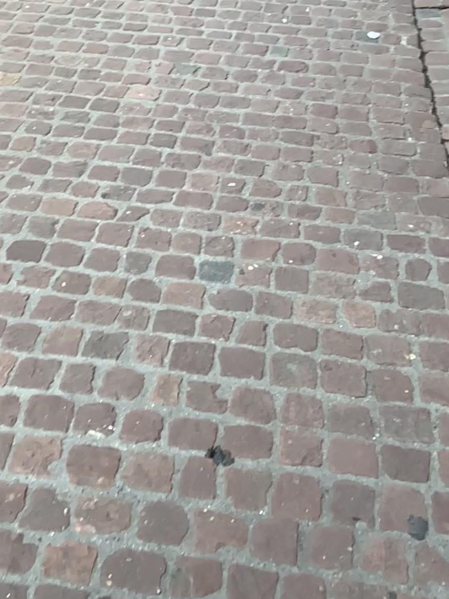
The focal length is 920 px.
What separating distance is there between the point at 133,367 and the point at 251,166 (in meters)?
0.90

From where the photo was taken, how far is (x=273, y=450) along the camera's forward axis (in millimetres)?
1894

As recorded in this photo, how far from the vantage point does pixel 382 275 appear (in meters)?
2.34

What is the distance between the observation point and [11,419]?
1923mm

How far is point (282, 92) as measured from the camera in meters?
3.10

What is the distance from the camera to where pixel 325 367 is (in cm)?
208

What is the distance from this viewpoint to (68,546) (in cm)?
170

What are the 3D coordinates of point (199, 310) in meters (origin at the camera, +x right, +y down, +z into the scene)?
(-0.06, 0.03, 2.21)

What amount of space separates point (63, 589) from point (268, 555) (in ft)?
1.19

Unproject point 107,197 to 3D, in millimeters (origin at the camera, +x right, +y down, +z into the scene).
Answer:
(-326, -285, 2561)

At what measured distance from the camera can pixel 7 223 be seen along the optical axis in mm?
2441

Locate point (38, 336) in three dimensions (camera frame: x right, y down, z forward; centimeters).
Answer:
(-43, 9, 211)

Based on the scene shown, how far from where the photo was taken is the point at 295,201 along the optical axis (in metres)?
2.58

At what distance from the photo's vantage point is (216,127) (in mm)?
2894

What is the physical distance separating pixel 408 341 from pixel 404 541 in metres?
0.54

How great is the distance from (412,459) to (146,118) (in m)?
1.48
